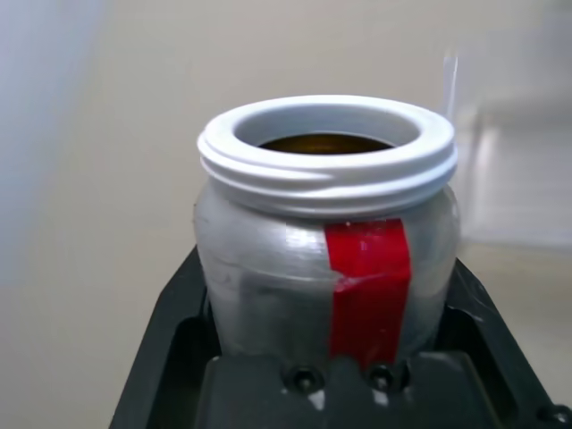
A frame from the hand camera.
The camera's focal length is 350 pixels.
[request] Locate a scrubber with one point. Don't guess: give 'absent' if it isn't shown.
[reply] absent
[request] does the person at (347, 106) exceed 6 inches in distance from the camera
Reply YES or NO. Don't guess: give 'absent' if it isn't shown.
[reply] absent
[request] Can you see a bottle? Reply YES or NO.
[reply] YES
